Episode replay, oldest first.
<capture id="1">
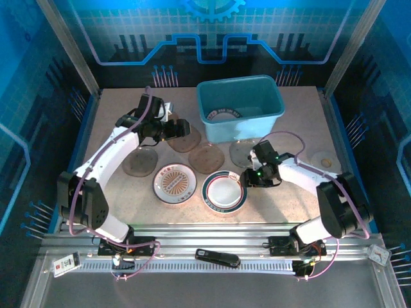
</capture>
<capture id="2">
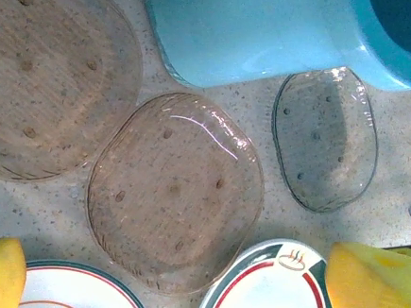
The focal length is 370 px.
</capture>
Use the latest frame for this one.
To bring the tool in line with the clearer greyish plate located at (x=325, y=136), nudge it right.
